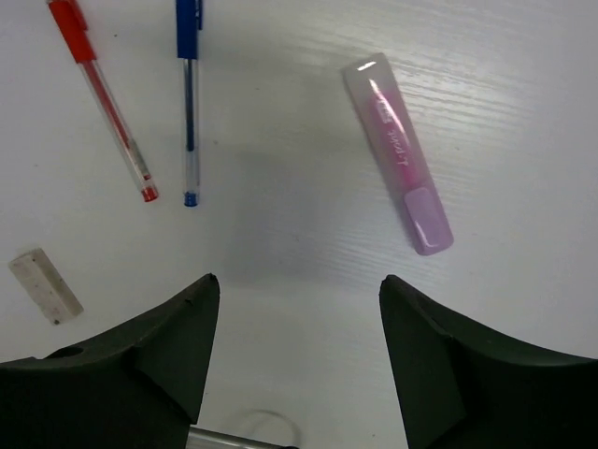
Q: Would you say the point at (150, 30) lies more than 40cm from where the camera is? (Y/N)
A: N.
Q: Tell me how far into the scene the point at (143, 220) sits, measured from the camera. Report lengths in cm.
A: Roughly 23.5cm from the viewpoint.
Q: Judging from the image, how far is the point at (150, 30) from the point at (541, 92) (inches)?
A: About 8.3in apart.
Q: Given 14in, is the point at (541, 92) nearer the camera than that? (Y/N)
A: Y.
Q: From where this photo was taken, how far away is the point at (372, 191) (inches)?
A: Its depth is about 8.6in.
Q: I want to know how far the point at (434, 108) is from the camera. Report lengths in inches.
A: The camera is 7.8in from the point at (434, 108).
